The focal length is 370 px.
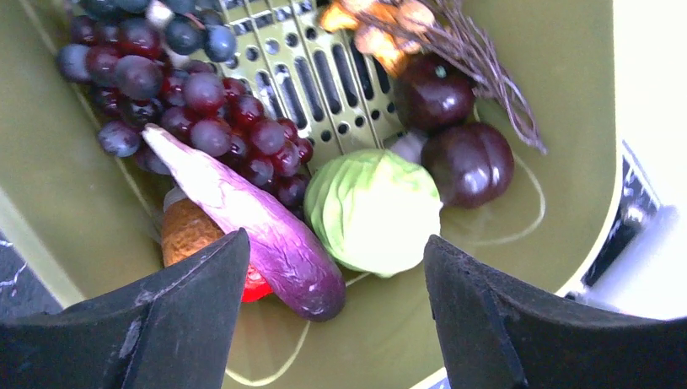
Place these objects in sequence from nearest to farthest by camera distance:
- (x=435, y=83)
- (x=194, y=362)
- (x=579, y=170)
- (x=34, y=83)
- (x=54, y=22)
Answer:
(x=194, y=362) → (x=34, y=83) → (x=54, y=22) → (x=579, y=170) → (x=435, y=83)

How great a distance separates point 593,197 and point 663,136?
0.959 feet

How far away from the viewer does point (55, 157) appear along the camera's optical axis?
14.6cm

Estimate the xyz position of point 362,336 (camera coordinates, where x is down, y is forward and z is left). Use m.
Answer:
(0.094, 0.242, -0.013)

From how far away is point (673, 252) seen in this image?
0.39 meters

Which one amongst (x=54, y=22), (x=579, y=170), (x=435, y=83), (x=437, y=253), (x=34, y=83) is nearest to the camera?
(x=437, y=253)

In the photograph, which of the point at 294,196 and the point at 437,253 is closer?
the point at 437,253

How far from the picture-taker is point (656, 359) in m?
0.04

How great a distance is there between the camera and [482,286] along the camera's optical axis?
90mm

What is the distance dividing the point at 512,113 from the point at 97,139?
245mm

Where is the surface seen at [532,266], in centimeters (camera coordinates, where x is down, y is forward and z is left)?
(4.7, 24.0, -12.4)

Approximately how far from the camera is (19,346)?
0.151ft

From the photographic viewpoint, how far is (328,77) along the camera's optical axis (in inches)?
11.18

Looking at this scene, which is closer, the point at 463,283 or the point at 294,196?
the point at 463,283

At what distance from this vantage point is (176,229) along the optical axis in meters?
0.20

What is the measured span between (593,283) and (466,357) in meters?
0.48

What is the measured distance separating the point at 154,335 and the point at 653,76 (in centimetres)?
46.9

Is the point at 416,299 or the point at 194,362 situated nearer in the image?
the point at 194,362

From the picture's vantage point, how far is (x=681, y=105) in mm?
366

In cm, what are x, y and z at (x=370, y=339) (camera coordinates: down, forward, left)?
(9.5, 23.7, -1.8)

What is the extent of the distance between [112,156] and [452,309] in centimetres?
19.4

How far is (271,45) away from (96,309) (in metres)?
0.23

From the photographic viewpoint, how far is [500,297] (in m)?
0.08
